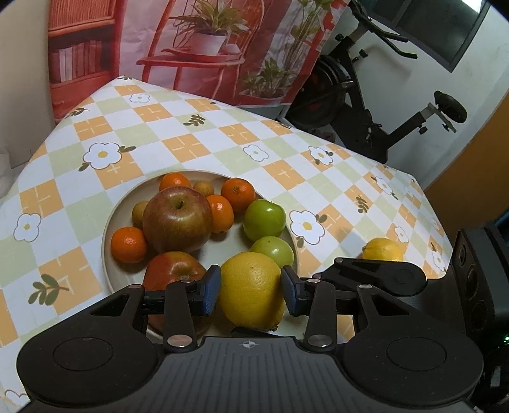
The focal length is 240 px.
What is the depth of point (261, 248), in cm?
21.9
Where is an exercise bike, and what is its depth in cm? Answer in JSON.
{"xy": [318, 105], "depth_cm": 129.1}
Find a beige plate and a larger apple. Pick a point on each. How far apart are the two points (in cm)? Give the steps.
Beige plate: at (218, 250), depth ≈ 24.8 cm
Larger apple: at (177, 217), depth ≈ 18.4 cm
Offset in the image plane ≈ 4.3 cm
Depth offset = 24.8 − 18.4 = 6.4 cm
Straight-line distance = √(offset in the image plane² + depth offset²) = √(4.3² + 6.4²) = 7.7 cm
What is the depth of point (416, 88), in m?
1.027
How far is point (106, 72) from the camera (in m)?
0.503
